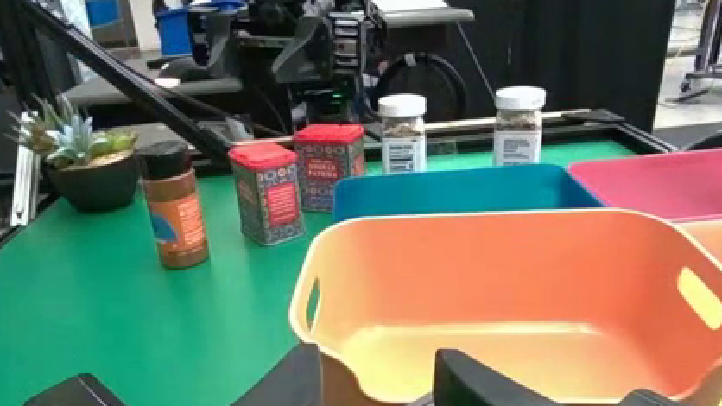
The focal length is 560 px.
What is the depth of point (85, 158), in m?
0.63
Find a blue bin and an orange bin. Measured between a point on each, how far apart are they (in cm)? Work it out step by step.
Blue bin: pixel (536, 185), depth ~ 46.9 cm
Orange bin: pixel (582, 298), depth ~ 35.4 cm
Gap across the image ~ 9.0 cm
Depth gap = 46.9 - 35.4 = 11.5 cm
Straight-line distance = sqrt(gap across the image**2 + depth gap**2) = sqrt(9.0**2 + 11.5**2) = 14.6 cm
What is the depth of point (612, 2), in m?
1.91
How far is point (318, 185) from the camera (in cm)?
58.1
